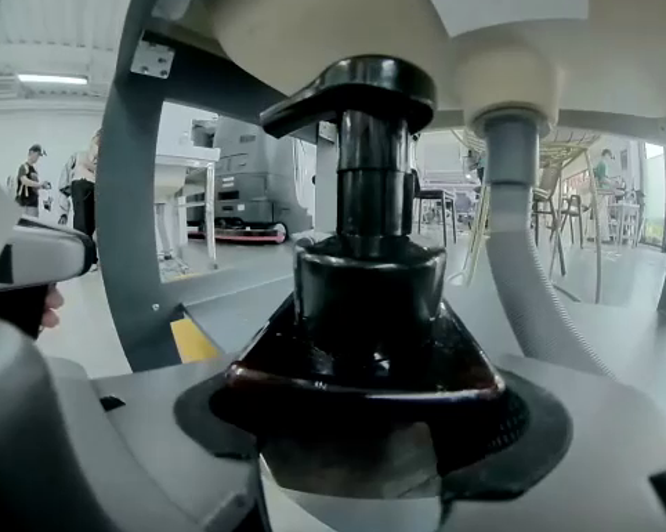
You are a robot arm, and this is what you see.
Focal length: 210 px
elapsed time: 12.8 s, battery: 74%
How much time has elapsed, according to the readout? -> The elapsed time is 12.8 s.
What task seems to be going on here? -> A pump bottle seems to be being picked up or placed under a sink.
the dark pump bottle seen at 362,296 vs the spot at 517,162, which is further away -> The spot at 517,162.
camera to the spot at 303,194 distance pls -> 1.6m.
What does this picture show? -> A close wrist-level view shows a dark pump bottle between gripper jaws beneath a pale basin with a grey drain pipe, with people, stools and a large grey machine in the room behind.
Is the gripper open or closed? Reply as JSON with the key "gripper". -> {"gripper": "closed"}
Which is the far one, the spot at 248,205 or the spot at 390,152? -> The spot at 248,205.
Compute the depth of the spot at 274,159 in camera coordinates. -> 1.3m.
